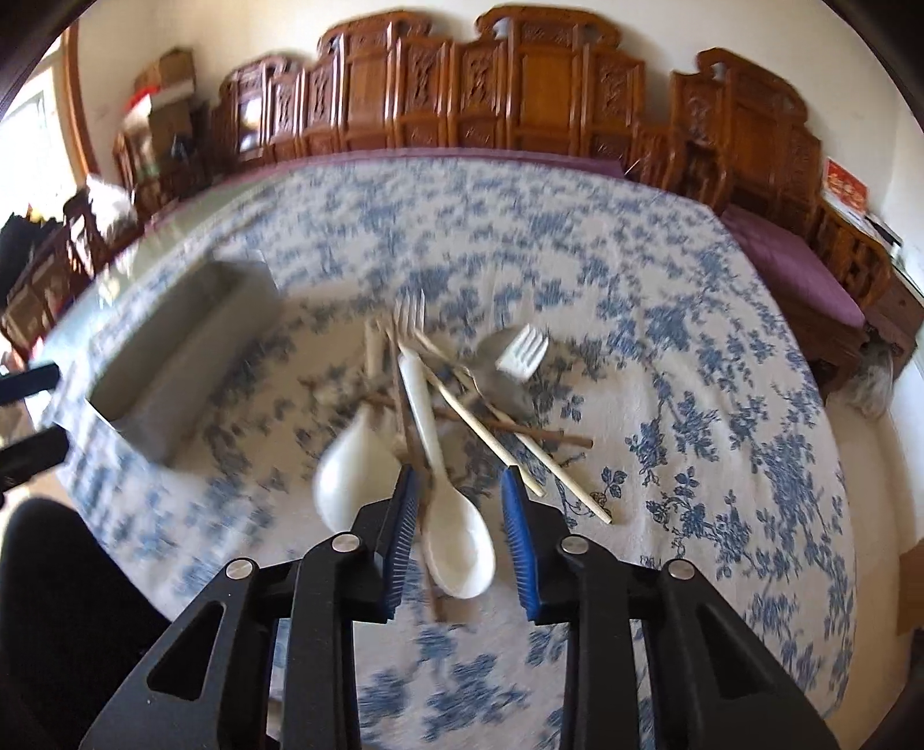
> How much is the distance from the white plastic fork at (522,352) to the metal fork at (408,308)?
A: 117 mm
B: 180 mm
C: 76 mm
A
> How long is the white plastic fork at (522,352), as best you can tell?
A: 17 mm
B: 8 mm
C: 38 mm
C
> Find the true width of the white plastic fork at (522,352). Measure in millimeters. No need to be exact.
27 mm.
> Which is nearer to us in this shot, the white soup spoon at (352,468) or the metal fork at (408,308)?
A: the white soup spoon
B: the metal fork
A
> Could you work out the distance between the long white spoon at (455,543) and the white soup spoon at (352,468)?
A: 42 mm
B: 67 mm
B
